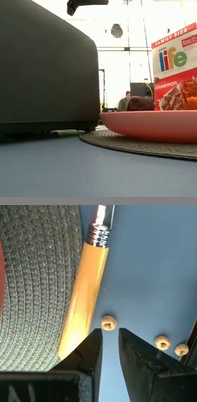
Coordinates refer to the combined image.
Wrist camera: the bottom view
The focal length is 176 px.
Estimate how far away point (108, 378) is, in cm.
16.9
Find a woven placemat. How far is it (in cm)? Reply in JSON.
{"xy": [34, 287], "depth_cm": 10.8}
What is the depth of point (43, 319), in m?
0.12
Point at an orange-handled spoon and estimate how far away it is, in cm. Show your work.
Position in the image: (86, 298)
Edges: (75, 279), (100, 285)
Size in the image = √((100 - 75)² + (285 - 279)²) = 26 px
True size ≈ 1.5 cm
Depth = focal length · true size / size in the image = 176 · 1.5 / 26 = 10.2 cm
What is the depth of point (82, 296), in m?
0.10
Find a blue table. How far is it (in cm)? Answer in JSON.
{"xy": [156, 270], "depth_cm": 10.4}
